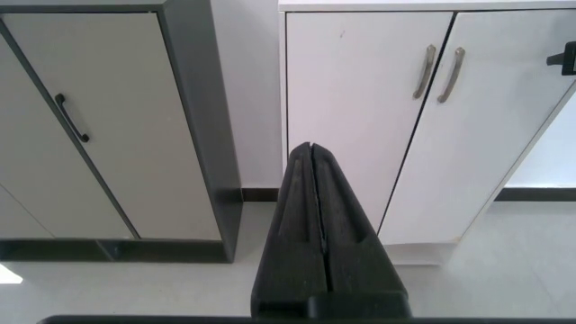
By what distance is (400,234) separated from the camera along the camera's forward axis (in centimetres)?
93.3

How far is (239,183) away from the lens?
1.175m

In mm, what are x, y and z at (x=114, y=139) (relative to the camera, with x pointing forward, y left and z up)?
(662, 379, 62)

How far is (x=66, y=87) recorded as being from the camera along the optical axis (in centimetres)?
57.8

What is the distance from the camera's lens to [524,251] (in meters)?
1.077

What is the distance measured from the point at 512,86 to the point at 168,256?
109.3 centimetres

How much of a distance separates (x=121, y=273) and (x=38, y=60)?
30.31 inches

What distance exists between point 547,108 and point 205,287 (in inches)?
40.93

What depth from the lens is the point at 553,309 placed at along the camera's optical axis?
951mm

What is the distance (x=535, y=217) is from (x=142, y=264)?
1.506 meters

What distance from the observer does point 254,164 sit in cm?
113.8

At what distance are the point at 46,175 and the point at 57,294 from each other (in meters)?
0.497

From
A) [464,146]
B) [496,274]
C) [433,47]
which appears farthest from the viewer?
[496,274]

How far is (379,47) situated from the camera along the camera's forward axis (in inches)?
19.98

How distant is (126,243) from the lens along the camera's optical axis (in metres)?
1.084

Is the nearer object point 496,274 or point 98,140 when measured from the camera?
point 98,140

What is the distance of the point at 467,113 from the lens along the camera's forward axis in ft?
1.984

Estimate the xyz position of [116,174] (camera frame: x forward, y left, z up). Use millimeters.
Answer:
(742, 420, -18)

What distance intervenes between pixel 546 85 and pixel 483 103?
106mm

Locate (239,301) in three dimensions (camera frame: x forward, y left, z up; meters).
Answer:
(0.978, 0.149, -0.439)

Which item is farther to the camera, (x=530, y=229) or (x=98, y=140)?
(x=530, y=229)

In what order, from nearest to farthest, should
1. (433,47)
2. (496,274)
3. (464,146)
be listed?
(433,47)
(464,146)
(496,274)
